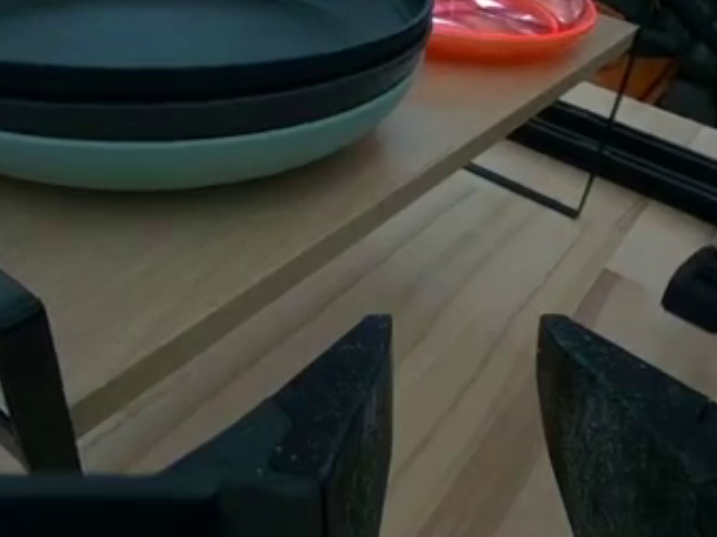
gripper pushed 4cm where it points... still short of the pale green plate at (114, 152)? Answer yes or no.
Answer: Yes
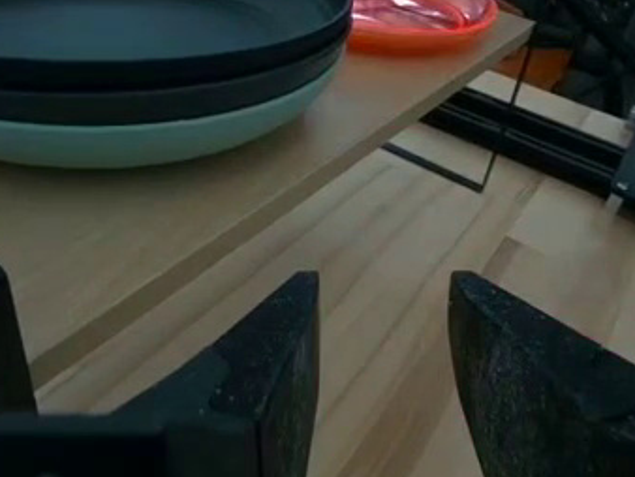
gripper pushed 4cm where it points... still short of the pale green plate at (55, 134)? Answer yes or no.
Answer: Yes
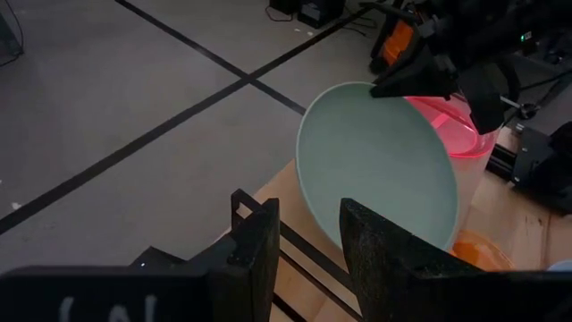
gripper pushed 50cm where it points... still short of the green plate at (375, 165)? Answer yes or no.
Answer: No
